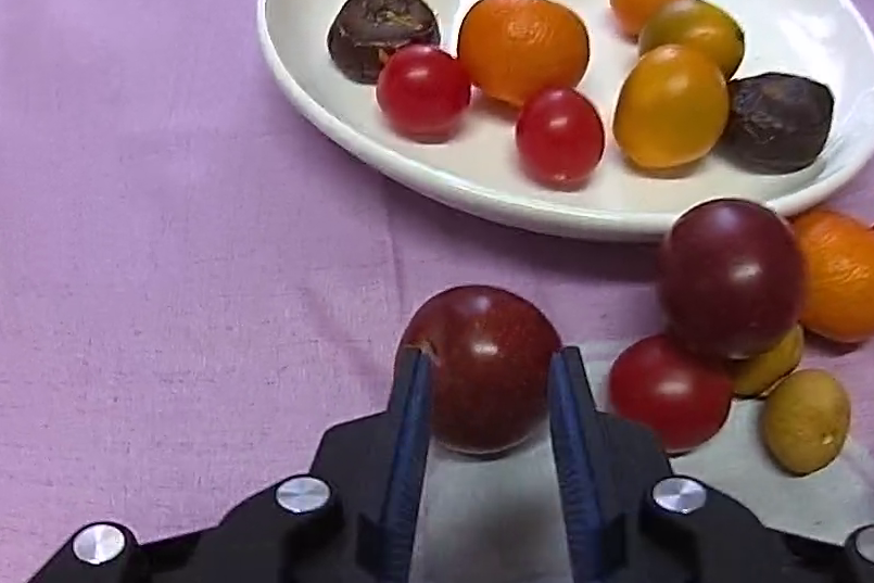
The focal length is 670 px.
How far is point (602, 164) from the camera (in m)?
0.222
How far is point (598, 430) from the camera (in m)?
0.094
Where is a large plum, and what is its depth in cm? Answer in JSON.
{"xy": [732, 279], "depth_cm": 14.0}
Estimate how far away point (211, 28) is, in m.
0.273
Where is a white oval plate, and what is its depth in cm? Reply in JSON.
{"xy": [813, 2], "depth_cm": 27.9}
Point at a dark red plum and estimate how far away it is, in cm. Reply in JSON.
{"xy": [484, 360], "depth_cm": 14.5}
